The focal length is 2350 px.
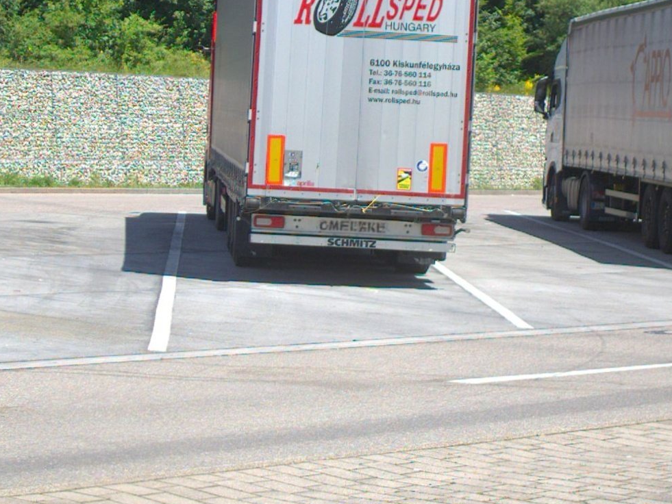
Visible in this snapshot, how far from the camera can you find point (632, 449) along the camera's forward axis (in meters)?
11.7

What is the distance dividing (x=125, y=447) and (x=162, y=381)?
161 inches

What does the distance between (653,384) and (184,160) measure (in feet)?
128

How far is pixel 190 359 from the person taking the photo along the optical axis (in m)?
18.5

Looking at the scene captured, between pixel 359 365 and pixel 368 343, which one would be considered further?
pixel 368 343

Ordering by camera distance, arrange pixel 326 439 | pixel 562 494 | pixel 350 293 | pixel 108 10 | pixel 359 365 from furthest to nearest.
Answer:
pixel 108 10
pixel 350 293
pixel 359 365
pixel 326 439
pixel 562 494

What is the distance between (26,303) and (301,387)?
7.33 metres

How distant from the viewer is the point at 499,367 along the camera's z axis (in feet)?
59.2

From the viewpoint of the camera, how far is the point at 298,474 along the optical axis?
10.3m

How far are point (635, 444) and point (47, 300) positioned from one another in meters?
11.9

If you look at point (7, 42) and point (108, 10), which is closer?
point (7, 42)

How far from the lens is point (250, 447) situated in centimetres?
1238

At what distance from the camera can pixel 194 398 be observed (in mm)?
14963

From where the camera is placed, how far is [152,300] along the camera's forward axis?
23.5m

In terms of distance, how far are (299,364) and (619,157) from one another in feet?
79.9

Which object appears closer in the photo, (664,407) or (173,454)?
(173,454)

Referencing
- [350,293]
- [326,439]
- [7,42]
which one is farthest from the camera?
[7,42]

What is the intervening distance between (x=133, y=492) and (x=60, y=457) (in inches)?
80.7

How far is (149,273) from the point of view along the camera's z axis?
27.3m

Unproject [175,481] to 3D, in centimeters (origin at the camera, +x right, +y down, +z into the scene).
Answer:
(-73, 103, 1066)

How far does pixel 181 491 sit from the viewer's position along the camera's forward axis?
31.8ft

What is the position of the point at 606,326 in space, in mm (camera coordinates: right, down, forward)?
(2678, 728, 23451)

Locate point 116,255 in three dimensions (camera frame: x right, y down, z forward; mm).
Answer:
(-2814, 41, 30062)
